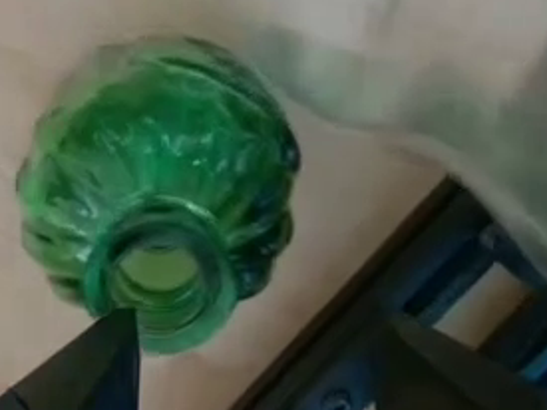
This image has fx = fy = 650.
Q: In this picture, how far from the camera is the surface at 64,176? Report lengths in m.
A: 0.123 m
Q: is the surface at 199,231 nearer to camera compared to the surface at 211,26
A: Yes
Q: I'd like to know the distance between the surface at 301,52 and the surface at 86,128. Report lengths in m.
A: 0.072 m
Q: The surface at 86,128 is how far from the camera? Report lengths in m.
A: 0.123 m
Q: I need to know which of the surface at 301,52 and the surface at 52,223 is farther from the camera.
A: The surface at 301,52
